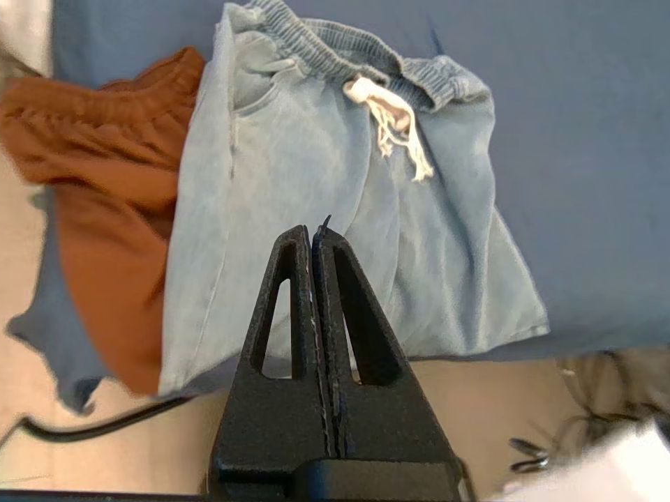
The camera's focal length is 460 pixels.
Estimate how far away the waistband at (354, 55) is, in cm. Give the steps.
True span ~ 29.6 cm
Endpoints: (259, 23), (468, 94)
Span in pixels = sqrt((468 - 259)**2 + (94 - 23)**2) = 221 px
Distance = focal length * true span / span in pixels = 460 * 29.6 / 221 = 61.6 cm
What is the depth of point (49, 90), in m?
0.50
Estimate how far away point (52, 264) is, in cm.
51.2
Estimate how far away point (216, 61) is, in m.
0.49
